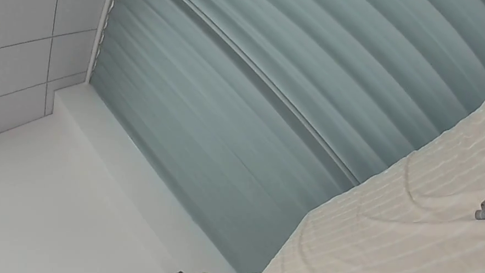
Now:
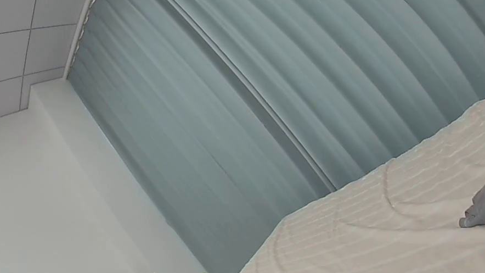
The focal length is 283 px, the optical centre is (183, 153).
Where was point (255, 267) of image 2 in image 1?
[281, 262]
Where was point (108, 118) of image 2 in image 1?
[132, 120]
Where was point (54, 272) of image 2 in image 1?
[84, 271]
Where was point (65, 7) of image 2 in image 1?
[84, 13]
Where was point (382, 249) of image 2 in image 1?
[402, 242]
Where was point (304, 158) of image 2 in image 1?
[326, 153]
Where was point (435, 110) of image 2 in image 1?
[454, 100]
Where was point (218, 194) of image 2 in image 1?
[242, 190]
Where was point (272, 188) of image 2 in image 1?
[296, 184]
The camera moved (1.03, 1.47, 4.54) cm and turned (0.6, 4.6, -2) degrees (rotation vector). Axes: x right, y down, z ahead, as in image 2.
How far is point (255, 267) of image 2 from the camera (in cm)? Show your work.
In image 1: (281, 262)
Lens distortion: too large to triangulate
Depth by eye ≈ 127.7 cm
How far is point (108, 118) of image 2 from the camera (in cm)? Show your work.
In image 1: (132, 120)
Lens distortion: small
With the camera's turn undone = (132, 120) rotated by (-0.6, -4.6, 2) degrees = (109, 120)
Shift in y = 120 - 118 = 2 px, too small to triangulate
Depth by eye ≈ 293.4 cm
